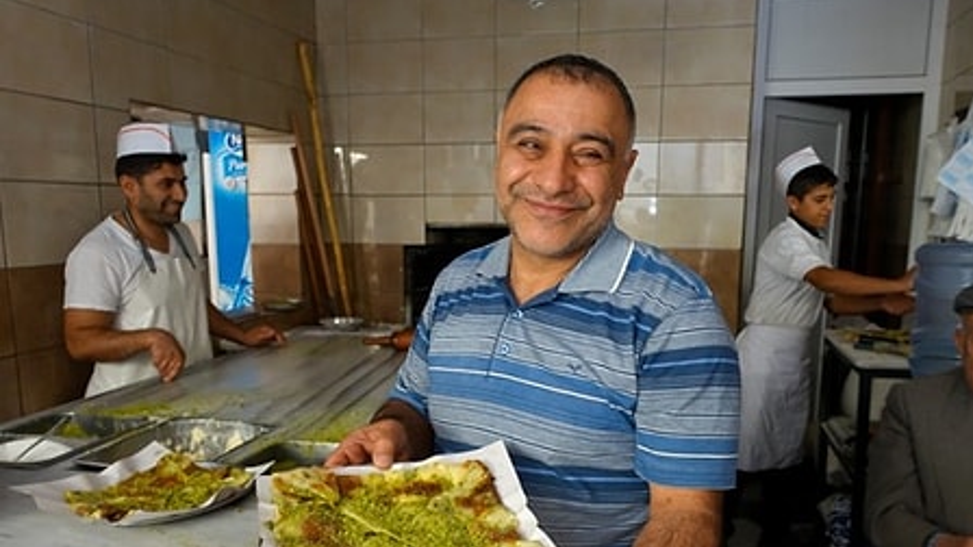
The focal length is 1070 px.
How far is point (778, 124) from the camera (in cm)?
373.7
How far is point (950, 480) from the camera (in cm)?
188.9
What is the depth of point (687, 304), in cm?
139.9
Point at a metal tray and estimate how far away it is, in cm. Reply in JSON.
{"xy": [179, 439], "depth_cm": 208.5}
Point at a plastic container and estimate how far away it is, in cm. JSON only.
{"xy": [943, 291], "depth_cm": 274.9}
